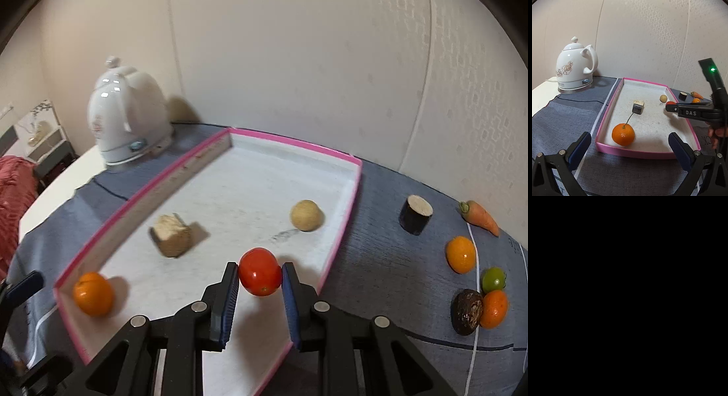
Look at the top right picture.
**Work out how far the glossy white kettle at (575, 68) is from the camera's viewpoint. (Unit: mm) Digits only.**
241

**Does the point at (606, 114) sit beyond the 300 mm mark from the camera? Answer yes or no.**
No

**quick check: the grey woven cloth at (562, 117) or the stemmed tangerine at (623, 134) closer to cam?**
stemmed tangerine

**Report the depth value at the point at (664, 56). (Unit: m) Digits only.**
0.361

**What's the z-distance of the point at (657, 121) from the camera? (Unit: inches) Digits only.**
8.4

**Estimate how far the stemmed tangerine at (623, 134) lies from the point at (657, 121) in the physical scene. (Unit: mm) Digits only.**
112

